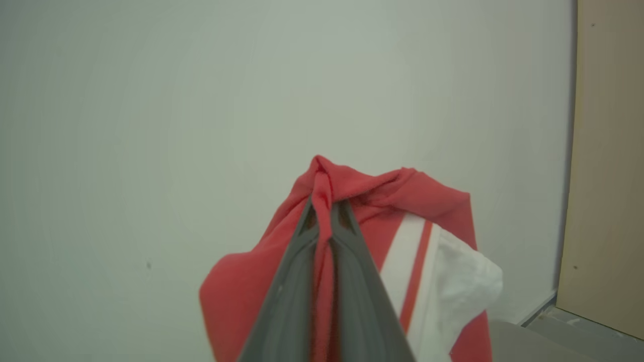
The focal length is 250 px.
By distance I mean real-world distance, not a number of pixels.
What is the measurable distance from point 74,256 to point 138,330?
0.439 feet

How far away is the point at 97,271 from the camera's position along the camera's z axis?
308 millimetres

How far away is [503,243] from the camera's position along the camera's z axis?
74.5 centimetres

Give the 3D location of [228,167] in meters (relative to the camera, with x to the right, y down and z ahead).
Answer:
(-0.151, -0.040, 0.380)

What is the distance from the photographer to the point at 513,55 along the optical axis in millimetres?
626

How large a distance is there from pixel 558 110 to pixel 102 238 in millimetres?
1195

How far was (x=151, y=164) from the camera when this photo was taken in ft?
1.087

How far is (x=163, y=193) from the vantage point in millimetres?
342

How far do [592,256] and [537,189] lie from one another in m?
0.379

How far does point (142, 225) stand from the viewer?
0.332m

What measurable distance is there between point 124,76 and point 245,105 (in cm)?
15.7

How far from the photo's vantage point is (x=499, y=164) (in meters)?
0.662

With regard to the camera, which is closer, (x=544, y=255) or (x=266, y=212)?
(x=266, y=212)

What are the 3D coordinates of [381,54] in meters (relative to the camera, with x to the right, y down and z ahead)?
(0.111, -0.268, 0.465)

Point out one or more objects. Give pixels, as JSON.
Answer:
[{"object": "garment", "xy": [432, 206]}]

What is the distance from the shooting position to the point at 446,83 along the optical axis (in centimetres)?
53.9

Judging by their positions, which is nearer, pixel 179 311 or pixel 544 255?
pixel 179 311

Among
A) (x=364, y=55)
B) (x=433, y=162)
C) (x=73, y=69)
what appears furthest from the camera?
(x=433, y=162)
